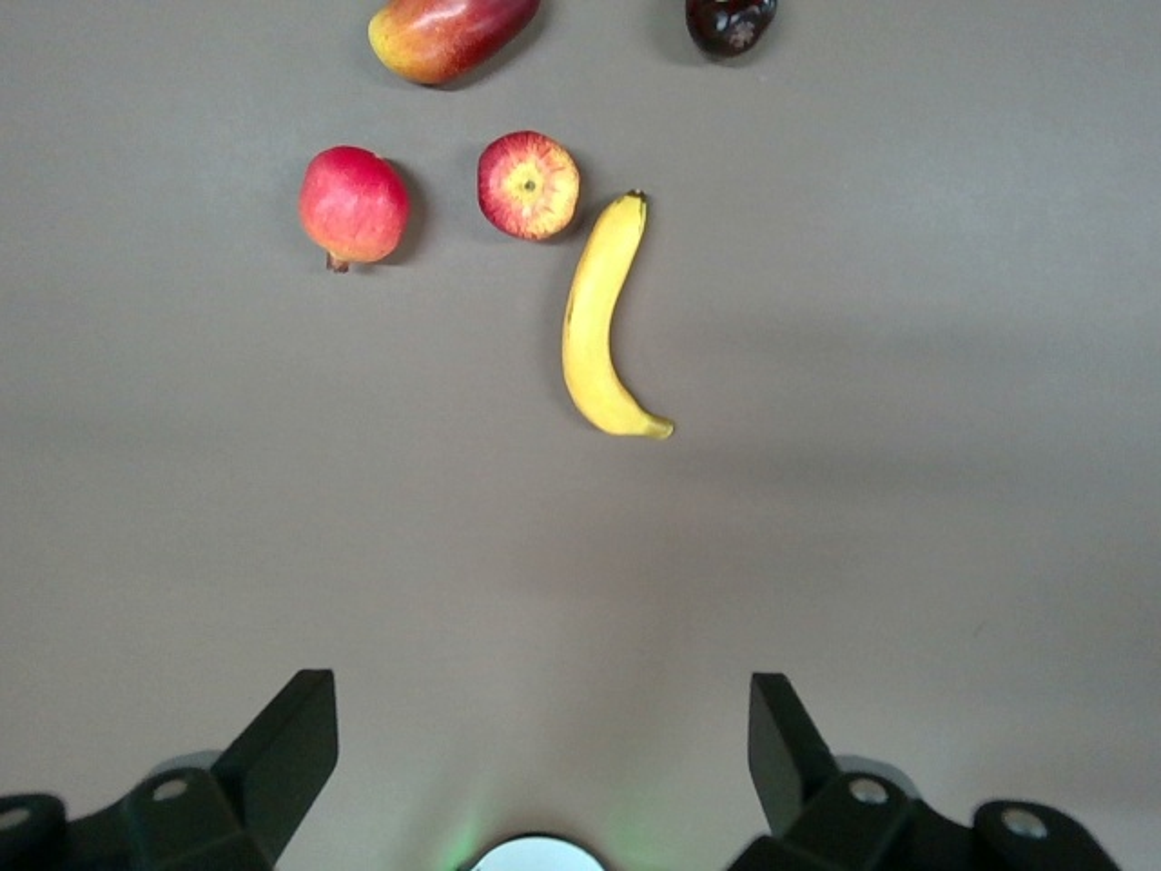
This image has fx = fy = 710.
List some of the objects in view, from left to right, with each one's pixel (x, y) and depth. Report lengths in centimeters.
red yellow apple: [354, 204], 47.6 cm
red yellow apple: [528, 182], 47.5 cm
yellow banana: [594, 385], 53.9 cm

